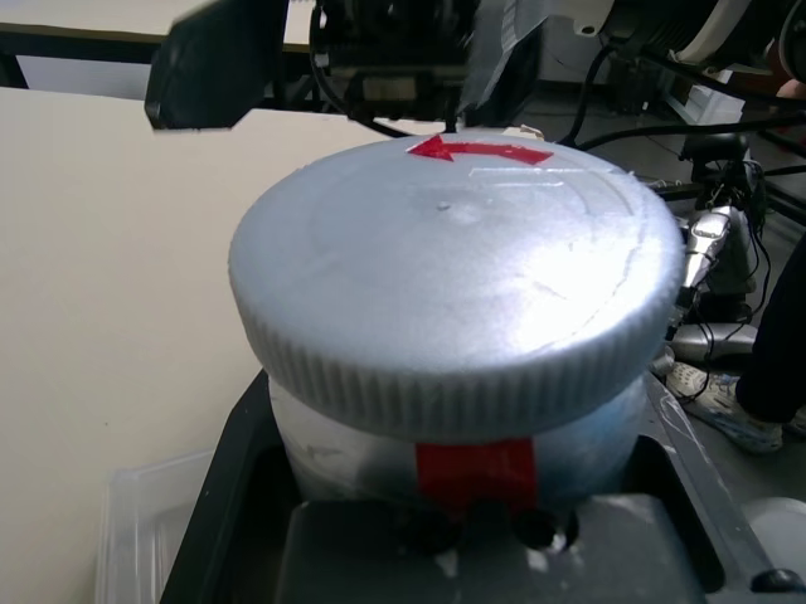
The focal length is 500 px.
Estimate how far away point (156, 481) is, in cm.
22.5
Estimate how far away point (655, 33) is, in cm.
23.4
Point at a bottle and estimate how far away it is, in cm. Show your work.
Location: (460, 464)
Edge pixels: (237, 302), (661, 338)
Span in the image = √((661 − 237)² + (338 − 302)²) = 426 px
True span ≈ 5.4 cm
Depth = focal length × true span / span in the image = 500 × 5.4 / 426 = 6.3 cm
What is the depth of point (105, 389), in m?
0.270
